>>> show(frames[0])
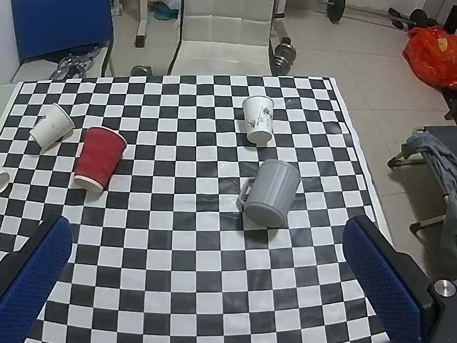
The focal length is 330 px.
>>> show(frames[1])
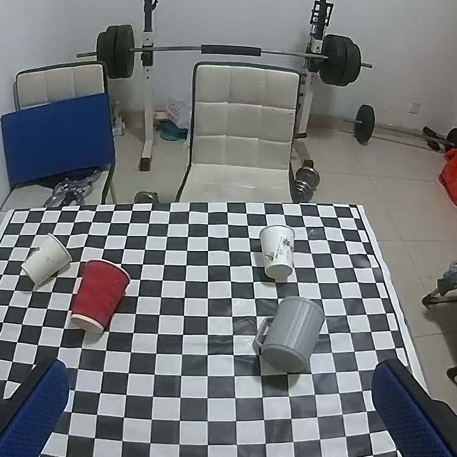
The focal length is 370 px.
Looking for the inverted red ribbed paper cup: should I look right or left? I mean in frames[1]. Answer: left
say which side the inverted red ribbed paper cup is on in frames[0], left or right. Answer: left
